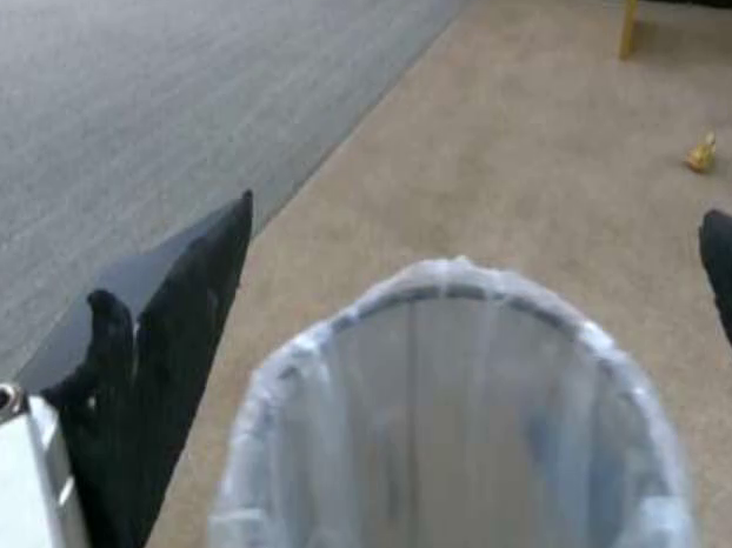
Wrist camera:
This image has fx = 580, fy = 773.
Distance of the bin seen at (451, 440) from camera < 20 cm?
Nope
Would you say point (483, 331) is behind point (549, 208), depth-wise, from the camera's view?
Nope
If you measured straight from point (470, 253) to the bin seen at (451, 440) with a ruler, what would you get?
Roughly 50.2 cm
For this image, determine the depth of point (280, 393).
Roughly 34.5 cm
Work out whether point (50, 212) or point (203, 72) is the more distant one.
Point (203, 72)
distance camera point (470, 253)
Roughly 91.3 cm
